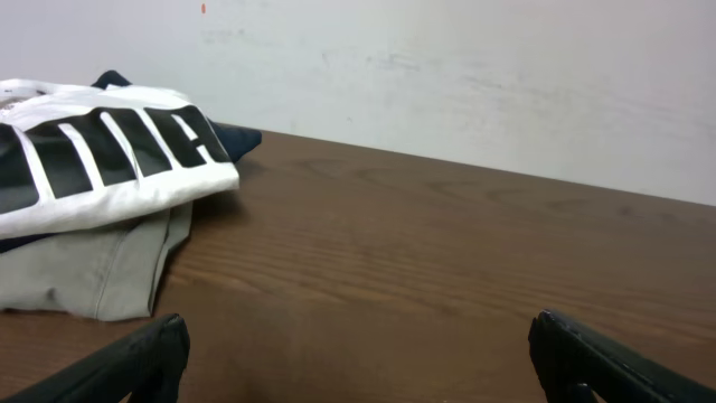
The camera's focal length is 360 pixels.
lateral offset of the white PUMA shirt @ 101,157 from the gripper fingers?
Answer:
Maybe 190 millimeters left.
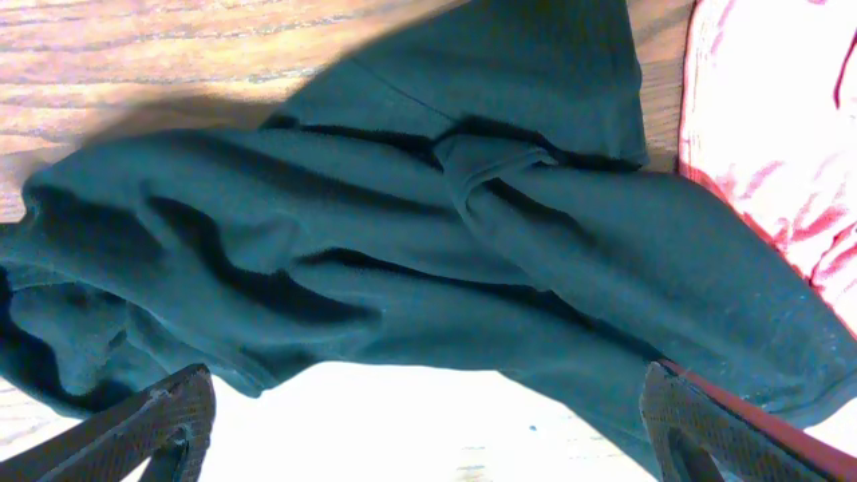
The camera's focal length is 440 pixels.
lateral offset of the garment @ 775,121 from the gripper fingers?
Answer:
Maybe 216 millimeters right.
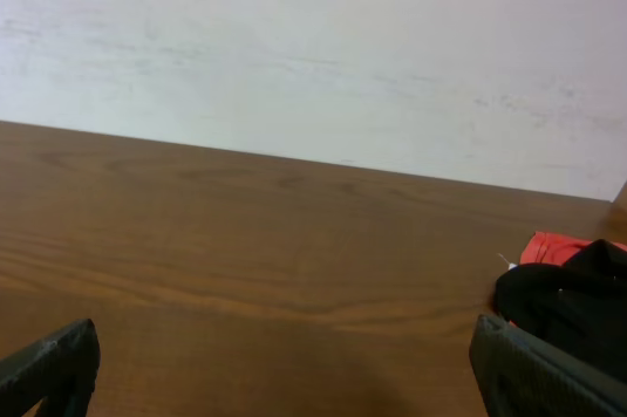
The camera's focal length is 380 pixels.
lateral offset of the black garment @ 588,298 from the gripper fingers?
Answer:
Maybe 268 millimeters right.
